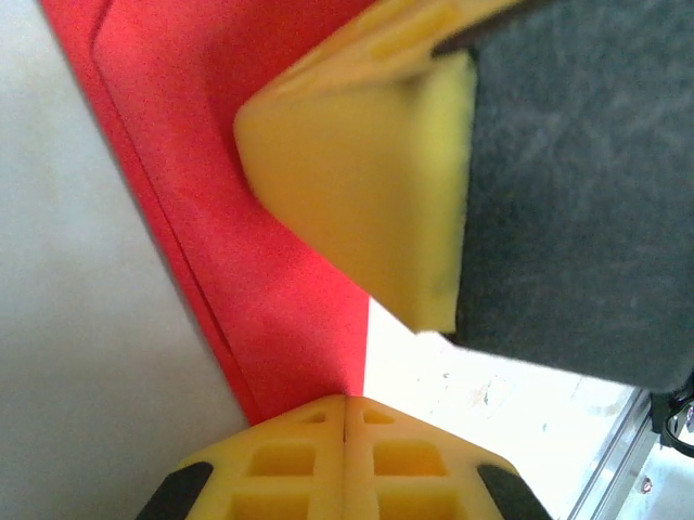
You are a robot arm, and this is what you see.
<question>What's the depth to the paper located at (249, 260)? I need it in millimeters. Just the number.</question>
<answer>73</answer>
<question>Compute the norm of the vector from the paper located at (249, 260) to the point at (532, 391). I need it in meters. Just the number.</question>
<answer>0.126</answer>
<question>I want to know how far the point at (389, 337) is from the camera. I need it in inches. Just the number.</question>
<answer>4.0</answer>
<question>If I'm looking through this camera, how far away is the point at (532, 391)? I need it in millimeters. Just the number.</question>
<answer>153</answer>
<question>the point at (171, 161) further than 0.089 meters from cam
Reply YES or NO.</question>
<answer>NO</answer>
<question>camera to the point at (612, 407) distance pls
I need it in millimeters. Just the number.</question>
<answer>212</answer>
